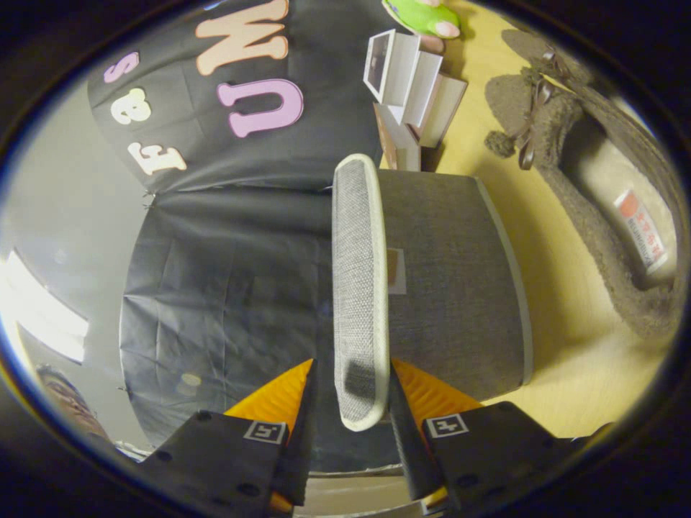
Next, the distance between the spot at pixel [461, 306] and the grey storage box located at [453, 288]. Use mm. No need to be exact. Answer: 17 mm
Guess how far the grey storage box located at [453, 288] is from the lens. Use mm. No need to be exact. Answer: 169 mm
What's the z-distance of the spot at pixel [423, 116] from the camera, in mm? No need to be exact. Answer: 288 mm
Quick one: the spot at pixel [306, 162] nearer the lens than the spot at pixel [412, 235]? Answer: no
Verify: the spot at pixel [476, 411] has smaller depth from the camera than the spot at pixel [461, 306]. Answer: yes
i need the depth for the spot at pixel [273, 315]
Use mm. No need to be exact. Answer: 912 mm
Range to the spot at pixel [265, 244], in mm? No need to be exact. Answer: 1013 mm
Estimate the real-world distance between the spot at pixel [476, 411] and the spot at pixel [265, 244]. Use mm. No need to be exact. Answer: 1045 mm
